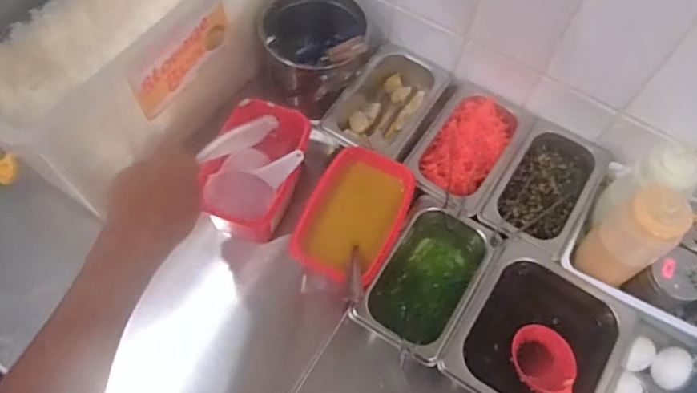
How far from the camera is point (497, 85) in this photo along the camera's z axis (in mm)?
737

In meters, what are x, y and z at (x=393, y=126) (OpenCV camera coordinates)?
(0.062, -0.095, 0.762)

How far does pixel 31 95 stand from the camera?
2.256 feet

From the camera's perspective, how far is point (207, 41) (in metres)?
0.656

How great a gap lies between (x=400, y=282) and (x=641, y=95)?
348mm

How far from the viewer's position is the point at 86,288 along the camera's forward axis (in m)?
0.434

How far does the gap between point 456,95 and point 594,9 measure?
21.9 cm

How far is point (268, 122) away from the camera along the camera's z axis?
0.683m

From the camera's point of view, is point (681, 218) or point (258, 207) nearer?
point (681, 218)

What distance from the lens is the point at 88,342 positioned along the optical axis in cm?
41.7

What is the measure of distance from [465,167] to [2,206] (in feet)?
2.052

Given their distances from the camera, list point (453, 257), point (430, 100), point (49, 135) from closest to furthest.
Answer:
point (49, 135), point (453, 257), point (430, 100)

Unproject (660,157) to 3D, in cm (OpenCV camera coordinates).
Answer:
(32.8, -4.1, 58.9)

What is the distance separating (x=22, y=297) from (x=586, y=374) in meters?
0.681

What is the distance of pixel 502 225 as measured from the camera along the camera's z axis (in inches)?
26.12

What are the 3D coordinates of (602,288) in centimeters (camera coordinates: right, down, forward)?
(28.3, 10.2, 62.6)

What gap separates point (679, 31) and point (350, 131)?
0.396 meters

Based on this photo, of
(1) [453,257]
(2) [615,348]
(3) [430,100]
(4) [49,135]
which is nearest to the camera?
(4) [49,135]

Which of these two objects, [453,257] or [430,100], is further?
[430,100]

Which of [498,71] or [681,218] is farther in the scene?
[498,71]

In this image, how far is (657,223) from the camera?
54.4 centimetres

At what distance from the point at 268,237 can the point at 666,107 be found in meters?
0.486

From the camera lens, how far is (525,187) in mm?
725
